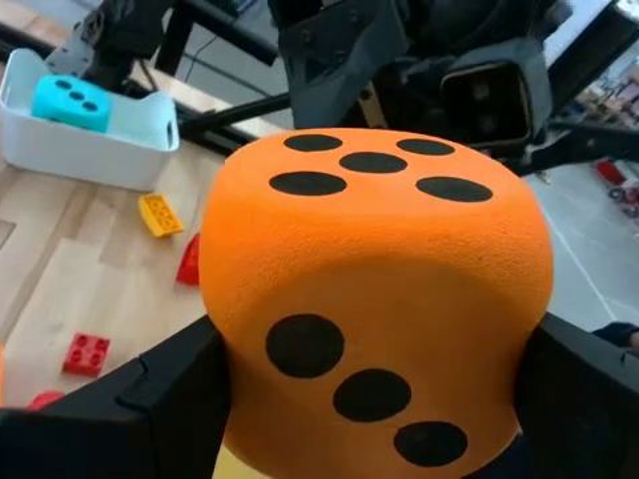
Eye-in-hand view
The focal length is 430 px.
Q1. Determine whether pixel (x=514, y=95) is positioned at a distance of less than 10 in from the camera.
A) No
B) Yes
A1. B

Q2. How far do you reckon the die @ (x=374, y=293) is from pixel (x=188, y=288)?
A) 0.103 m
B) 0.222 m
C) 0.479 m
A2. C

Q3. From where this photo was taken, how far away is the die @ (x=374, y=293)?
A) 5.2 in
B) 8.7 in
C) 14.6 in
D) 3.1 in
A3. D

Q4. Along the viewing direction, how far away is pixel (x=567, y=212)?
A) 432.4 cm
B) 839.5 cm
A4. A

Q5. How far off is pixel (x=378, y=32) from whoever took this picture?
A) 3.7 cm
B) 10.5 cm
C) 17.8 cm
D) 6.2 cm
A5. C

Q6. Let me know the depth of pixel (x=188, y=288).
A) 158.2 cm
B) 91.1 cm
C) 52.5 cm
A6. C

